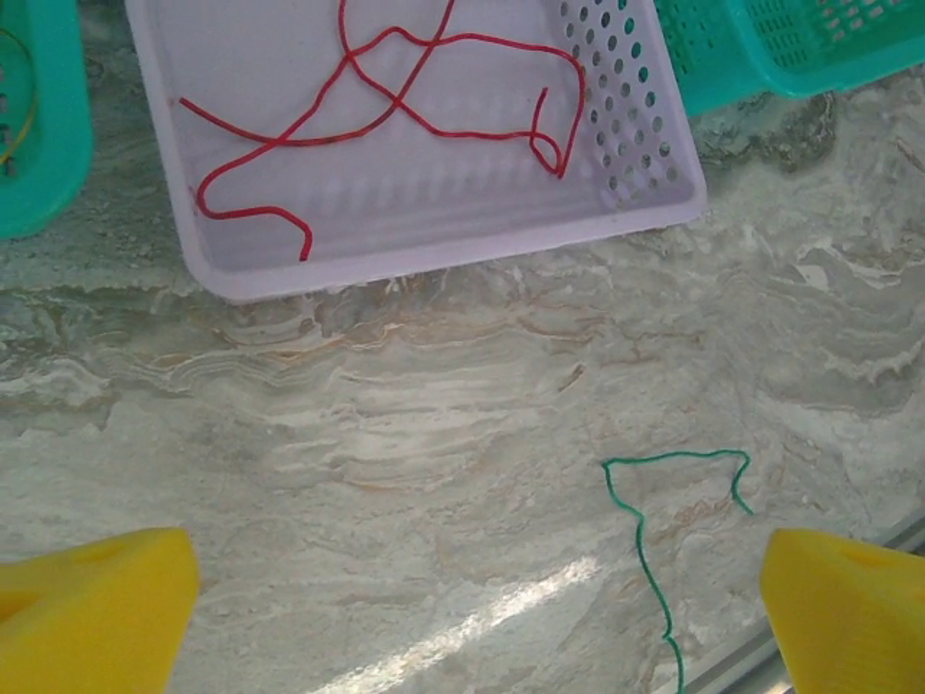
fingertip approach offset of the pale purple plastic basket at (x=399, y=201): 26 centimetres
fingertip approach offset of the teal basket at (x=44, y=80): 12 centimetres
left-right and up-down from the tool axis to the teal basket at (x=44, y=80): 14 centimetres left; 7 centimetres up
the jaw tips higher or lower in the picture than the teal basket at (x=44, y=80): lower
